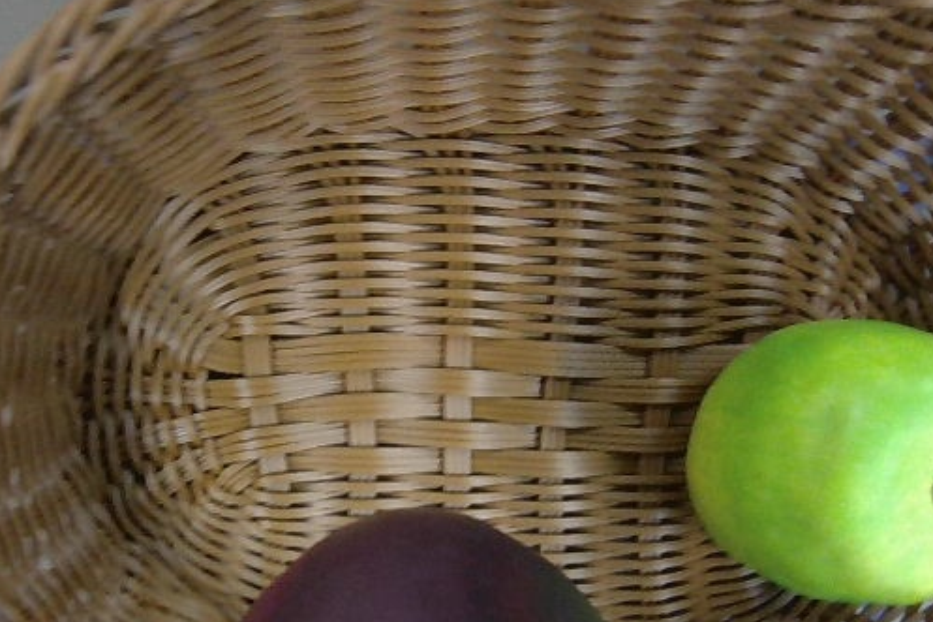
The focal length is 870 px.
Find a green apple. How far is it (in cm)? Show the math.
Location: (817, 436)
Edge pixels: (815, 322), (815, 596)
Size in the image = 596 - 322 = 274 px
Real size ≈ 7.5 cm
Distance from the camera = focal length · real size / size in the image = 870 · 7.5 / 274 = 23.8 cm
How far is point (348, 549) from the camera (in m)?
0.146
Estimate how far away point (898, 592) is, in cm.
22.8
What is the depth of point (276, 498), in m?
0.277
